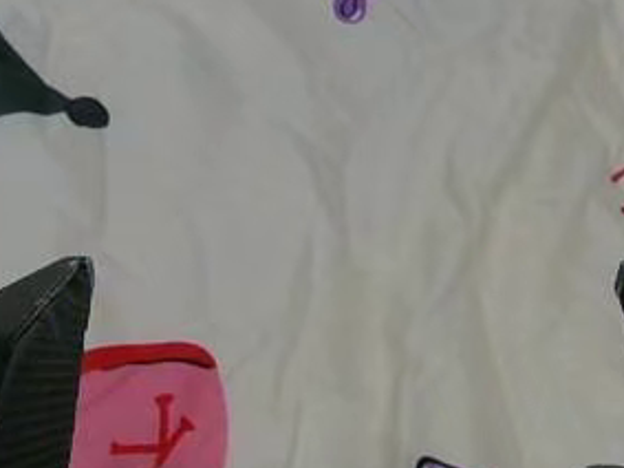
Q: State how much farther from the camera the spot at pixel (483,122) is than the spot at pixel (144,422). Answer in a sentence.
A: Measured from the camera, the spot at pixel (483,122) sits behind the spot at pixel (144,422) by 11.3 centimetres.
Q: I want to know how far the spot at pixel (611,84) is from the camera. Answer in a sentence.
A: The range from the camera to the spot at pixel (611,84) is 47.7 centimetres.
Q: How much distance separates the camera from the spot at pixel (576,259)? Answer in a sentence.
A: Seen from the camera, the spot at pixel (576,259) lies at a depth of 41.3 centimetres.
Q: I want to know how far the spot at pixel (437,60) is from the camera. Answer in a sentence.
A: Along the camera's viewing axis, the spot at pixel (437,60) is 46.9 centimetres out.
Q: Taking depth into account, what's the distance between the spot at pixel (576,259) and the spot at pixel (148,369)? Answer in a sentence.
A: The real-world distance between the spot at pixel (576,259) and the spot at pixel (148,369) is approximately 19.7 centimetres.
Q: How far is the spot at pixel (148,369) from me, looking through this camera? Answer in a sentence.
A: The depth at the spot at pixel (148,369) is 34.6 centimetres.
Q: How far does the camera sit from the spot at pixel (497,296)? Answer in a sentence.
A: Along the camera's viewing axis, the spot at pixel (497,296) is 39.7 centimetres out.
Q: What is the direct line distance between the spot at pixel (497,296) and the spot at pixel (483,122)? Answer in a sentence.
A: The real-world distance between the spot at pixel (497,296) and the spot at pixel (483,122) is approximately 9.7 centimetres.
